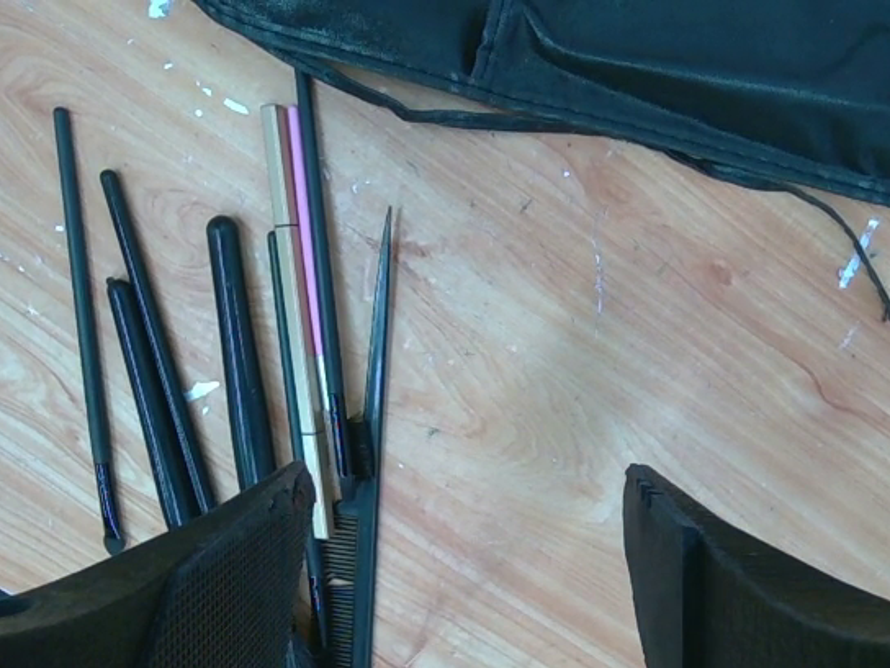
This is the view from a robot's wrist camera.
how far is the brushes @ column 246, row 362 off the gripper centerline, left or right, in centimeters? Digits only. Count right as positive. -8.4
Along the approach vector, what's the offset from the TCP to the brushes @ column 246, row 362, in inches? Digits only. 3.4
